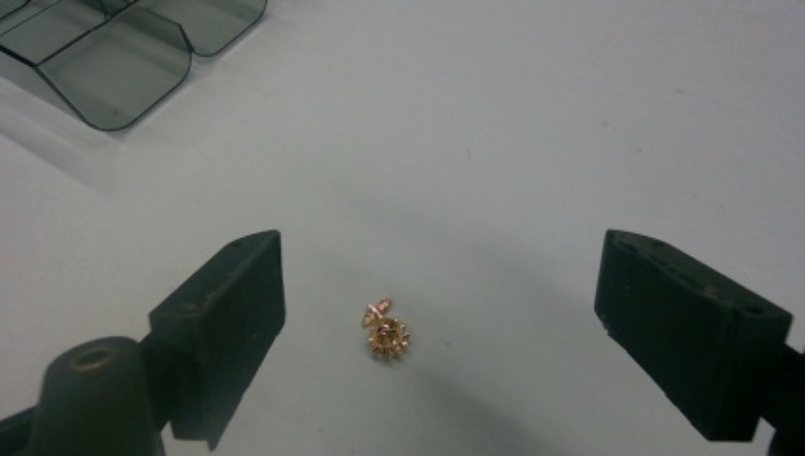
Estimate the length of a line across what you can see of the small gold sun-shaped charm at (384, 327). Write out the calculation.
Real size ≈ 2.1 cm
Opposite edges: (376, 302), (395, 358)
Size in pixels = √((395 - 376)² + (358 - 302)²) = 59 px
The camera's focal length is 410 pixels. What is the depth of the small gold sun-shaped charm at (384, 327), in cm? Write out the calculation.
Distance = focal length · real size / size in pixels = 410 · 2.1 / 59 = 14.6 cm
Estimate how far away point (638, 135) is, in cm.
20.0
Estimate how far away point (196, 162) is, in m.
0.186
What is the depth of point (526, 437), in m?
0.134
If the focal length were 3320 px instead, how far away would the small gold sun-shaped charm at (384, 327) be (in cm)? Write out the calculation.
Distance = focal length · real size / size in pixels = 3320 · 2.1 / 59 = 118.2 cm
